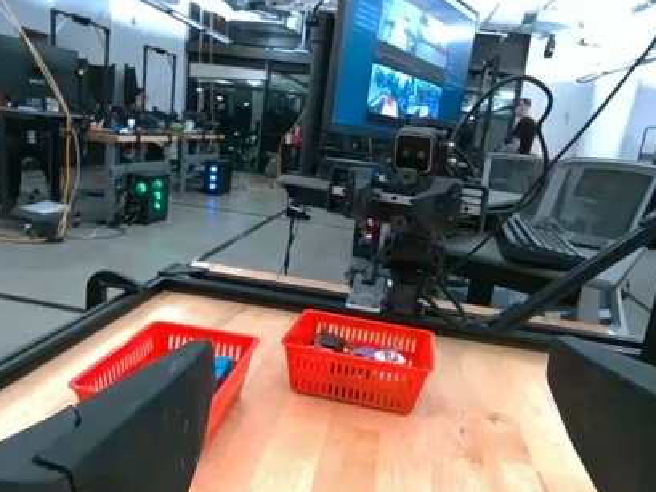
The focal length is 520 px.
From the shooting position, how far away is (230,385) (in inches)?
17.70

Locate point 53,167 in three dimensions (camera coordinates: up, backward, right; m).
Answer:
(0.661, -4.399, -2.311)

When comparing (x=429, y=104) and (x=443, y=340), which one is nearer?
(x=443, y=340)

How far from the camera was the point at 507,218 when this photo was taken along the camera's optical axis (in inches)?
44.29

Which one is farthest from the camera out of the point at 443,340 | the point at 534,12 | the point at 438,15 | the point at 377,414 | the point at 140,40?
the point at 140,40

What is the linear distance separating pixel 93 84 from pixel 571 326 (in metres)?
4.792

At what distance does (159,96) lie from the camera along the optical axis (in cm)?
556.9

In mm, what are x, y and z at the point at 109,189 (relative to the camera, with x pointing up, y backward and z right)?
(485, -4528, -1890)

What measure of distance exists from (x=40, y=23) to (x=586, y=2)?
5.083 metres

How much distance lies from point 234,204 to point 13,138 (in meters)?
2.052

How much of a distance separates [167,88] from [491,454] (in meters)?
5.761

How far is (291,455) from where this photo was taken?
43.0cm

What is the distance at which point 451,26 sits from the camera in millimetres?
1405

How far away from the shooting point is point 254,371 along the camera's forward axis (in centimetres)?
57.4

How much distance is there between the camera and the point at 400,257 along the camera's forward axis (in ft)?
2.433

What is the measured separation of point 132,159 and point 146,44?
1.413 m

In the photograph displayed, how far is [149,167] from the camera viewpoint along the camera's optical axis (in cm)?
479.1

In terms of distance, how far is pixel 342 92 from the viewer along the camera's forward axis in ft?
3.759

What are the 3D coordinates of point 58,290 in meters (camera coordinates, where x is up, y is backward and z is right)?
(-0.259, -2.970, -1.545)

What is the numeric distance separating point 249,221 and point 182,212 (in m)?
0.743

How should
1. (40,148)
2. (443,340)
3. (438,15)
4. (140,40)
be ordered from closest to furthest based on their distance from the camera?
1. (443,340)
2. (438,15)
3. (40,148)
4. (140,40)

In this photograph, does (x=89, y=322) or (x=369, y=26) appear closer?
(x=89, y=322)

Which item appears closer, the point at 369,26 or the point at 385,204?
the point at 385,204
